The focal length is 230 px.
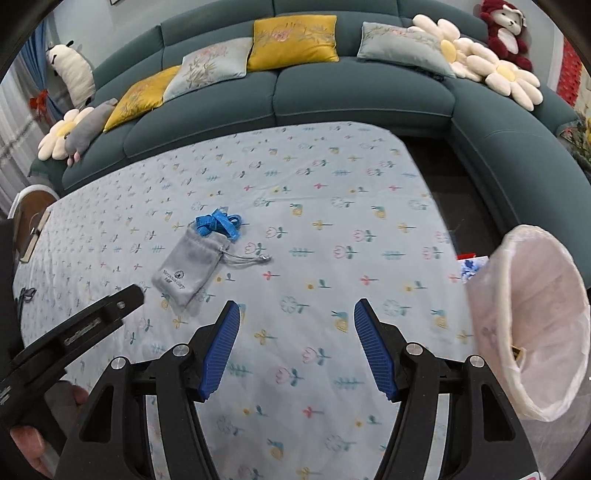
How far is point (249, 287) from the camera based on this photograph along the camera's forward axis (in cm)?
22.4

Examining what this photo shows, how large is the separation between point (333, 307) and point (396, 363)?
0.14 metres

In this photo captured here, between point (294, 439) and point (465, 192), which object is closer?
point (294, 439)

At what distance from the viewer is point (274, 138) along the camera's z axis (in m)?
0.36

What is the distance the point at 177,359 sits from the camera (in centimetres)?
6.5

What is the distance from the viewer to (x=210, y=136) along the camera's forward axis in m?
0.73

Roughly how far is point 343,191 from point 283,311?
16.0 cm

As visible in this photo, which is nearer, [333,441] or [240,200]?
[333,441]

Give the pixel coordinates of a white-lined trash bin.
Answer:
(532, 321)

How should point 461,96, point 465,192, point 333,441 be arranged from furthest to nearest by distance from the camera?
point 465,192 → point 461,96 → point 333,441

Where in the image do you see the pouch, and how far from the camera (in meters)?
(192, 266), 0.244 meters

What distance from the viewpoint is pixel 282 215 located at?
266 mm

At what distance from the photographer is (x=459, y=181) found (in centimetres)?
82.9

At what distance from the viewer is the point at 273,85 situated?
686 millimetres

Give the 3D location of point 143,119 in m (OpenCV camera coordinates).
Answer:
(-0.695, -0.582, 0.740)

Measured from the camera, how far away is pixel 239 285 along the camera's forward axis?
0.23m

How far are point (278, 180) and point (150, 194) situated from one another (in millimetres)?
238

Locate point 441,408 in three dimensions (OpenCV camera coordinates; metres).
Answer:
(0.127, 0.142, 0.134)

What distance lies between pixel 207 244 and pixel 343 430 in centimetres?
23.5

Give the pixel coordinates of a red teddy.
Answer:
[508, 33]

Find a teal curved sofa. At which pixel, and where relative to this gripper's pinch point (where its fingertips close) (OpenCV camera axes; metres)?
(362, 92), offset (0.221, -0.564, 0.493)
